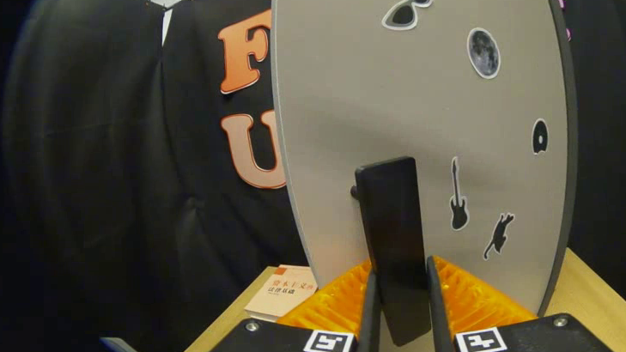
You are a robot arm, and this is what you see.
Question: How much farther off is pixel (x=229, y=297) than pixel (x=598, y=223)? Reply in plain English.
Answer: My estimate is 0.445 m.

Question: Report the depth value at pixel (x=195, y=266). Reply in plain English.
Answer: Maybe 0.997 m.

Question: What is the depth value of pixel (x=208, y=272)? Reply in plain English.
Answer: I'd estimate 1.027 m.

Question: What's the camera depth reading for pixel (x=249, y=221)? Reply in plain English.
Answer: 1.005 m.

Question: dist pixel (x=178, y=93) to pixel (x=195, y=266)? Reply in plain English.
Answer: They're about 0.754 m apart.

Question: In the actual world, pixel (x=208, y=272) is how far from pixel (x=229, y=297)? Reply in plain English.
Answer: They're about 0.151 m apart.

